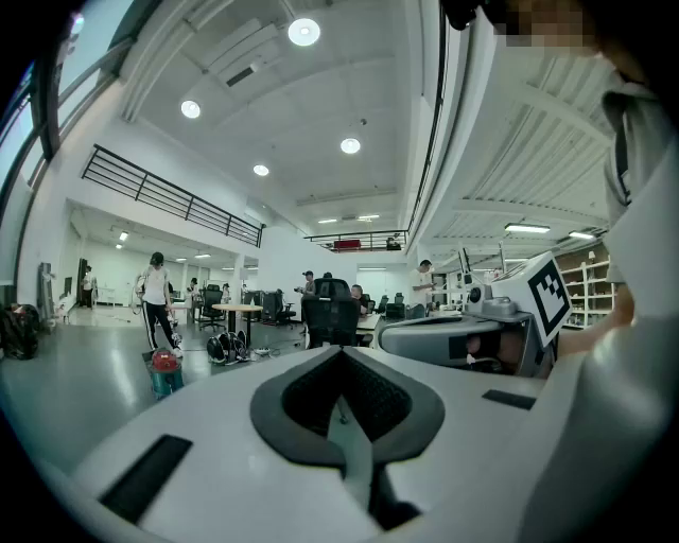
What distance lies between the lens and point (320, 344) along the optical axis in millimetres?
1273

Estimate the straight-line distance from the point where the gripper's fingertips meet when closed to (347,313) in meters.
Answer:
1.139

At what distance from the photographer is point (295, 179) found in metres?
6.092

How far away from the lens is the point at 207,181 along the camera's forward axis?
3946mm

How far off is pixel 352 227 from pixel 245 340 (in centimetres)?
821.4

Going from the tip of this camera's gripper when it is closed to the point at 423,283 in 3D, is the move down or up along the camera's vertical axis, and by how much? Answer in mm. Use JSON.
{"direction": "down", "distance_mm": 211}

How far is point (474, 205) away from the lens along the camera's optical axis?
207.1 centimetres

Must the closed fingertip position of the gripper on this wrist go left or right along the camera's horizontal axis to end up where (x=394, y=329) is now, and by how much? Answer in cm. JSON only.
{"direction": "right", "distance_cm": 3.9}

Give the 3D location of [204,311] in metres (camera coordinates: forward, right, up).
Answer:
(3.272, -3.419, -1.056)

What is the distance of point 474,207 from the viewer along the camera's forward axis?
6.789 ft

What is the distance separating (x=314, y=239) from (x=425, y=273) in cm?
582.2

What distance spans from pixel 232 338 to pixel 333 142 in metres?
5.840

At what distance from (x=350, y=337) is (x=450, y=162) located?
6.947 feet

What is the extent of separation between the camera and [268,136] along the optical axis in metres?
3.935

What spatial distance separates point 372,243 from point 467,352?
677.8cm

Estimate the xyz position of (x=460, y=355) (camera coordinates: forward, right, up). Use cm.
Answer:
(9.5, 9.1, -6.5)

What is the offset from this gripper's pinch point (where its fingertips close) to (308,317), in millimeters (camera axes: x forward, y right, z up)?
(1231, -282, -364)

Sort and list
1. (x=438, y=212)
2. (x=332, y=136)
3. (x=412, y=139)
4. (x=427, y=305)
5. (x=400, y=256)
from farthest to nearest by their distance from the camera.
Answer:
(x=400, y=256) > (x=332, y=136) > (x=412, y=139) > (x=427, y=305) > (x=438, y=212)

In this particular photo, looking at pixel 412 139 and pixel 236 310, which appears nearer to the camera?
pixel 236 310

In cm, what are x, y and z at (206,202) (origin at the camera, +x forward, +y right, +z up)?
(394.1, -417.2, 211.4)

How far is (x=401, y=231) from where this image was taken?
6.223 m

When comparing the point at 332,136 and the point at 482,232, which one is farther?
the point at 332,136

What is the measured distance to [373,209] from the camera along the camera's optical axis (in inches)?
322.65

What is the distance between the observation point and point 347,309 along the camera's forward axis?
1.207 metres

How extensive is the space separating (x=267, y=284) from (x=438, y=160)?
19.157ft

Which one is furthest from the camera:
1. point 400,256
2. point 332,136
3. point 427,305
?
point 400,256

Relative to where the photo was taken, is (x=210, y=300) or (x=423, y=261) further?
(x=210, y=300)
